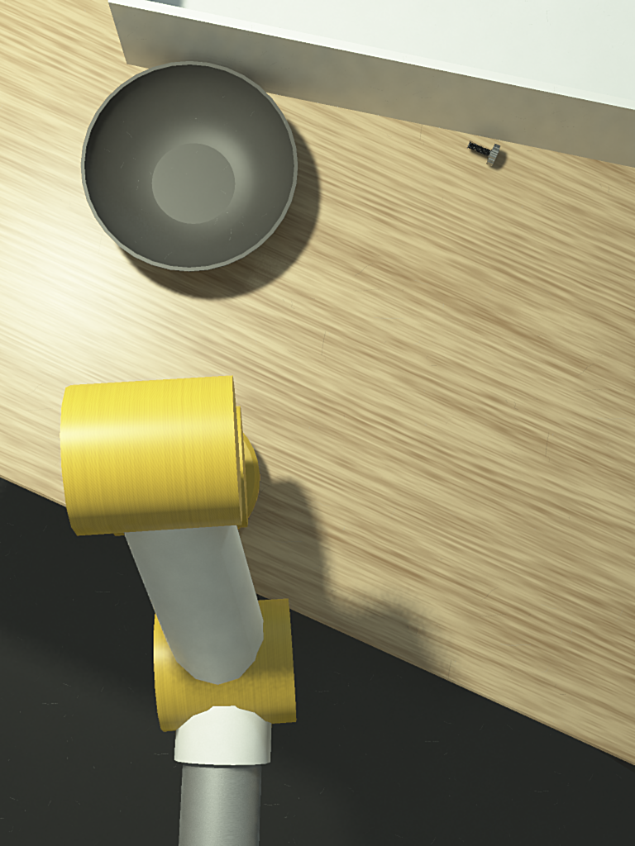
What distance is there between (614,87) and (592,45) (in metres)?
0.044

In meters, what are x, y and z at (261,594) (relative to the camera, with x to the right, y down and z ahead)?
(-0.047, 0.146, 1.003)

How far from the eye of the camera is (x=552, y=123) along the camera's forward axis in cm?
99.3

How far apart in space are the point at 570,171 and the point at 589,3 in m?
0.157

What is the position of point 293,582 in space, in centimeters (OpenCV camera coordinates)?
(-2.1, 13.6, 100.4)

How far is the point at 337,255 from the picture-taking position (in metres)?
1.036

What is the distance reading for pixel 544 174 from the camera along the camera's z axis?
1051mm

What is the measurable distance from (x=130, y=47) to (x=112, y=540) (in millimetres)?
901

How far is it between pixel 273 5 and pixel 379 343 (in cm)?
31.9

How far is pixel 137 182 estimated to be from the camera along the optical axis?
1030 mm

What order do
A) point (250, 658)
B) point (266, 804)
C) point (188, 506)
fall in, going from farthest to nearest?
1. point (266, 804)
2. point (250, 658)
3. point (188, 506)

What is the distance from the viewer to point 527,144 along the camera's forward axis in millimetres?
1051

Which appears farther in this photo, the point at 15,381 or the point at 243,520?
the point at 15,381

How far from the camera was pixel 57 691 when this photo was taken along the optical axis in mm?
1721

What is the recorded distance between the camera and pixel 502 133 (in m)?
1.036

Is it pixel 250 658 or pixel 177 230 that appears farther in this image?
pixel 177 230

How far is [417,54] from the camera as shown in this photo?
1.055 m

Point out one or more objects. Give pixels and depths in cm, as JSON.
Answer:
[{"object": "bolt", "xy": [485, 151], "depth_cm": 103.8}]
